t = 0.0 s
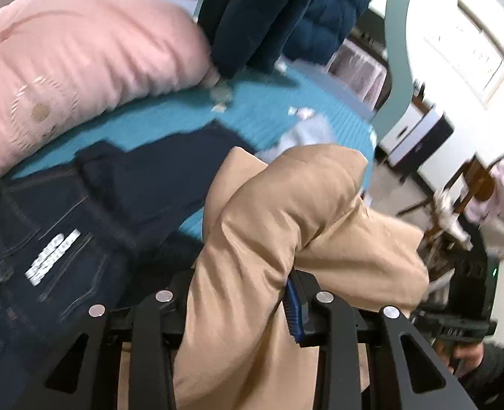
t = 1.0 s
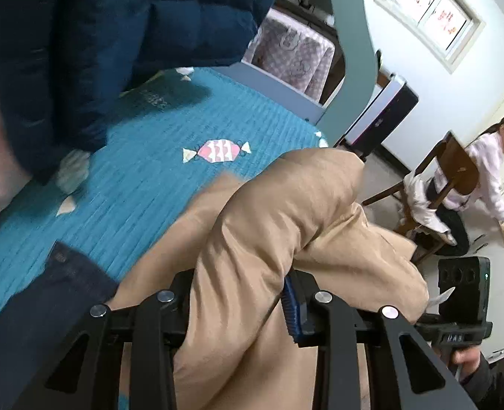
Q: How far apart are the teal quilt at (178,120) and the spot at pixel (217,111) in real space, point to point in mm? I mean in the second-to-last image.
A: 118 millimetres
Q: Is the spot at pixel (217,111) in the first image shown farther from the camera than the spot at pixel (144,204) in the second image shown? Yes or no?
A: yes
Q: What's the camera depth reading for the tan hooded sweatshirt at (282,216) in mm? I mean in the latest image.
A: 102 millimetres
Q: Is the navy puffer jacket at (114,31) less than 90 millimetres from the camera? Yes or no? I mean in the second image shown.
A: no
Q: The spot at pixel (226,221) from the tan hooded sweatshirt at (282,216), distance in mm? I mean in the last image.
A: 25 millimetres
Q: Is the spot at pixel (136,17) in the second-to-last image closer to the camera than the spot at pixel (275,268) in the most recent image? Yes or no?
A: no
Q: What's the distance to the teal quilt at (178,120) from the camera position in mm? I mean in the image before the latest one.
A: 448 millimetres
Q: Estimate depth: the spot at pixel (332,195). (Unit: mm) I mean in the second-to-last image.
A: 92 millimetres
